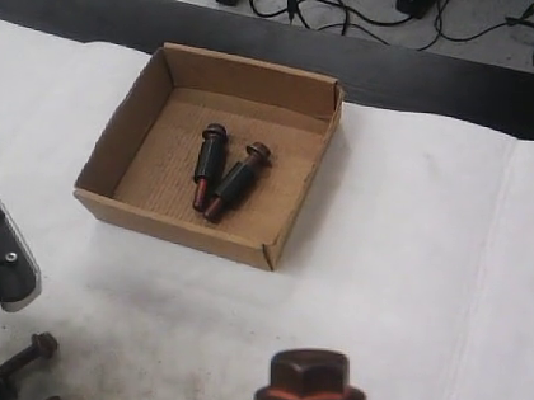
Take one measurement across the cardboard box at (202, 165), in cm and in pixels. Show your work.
True span ≈ 15.9 cm
Edges: (179, 244), (236, 56)
Apparent span = √((236 − 179)² + (244 − 56)²) = 196 px
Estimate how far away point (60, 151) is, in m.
0.522
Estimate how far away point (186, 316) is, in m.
0.447
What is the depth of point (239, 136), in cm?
51.2
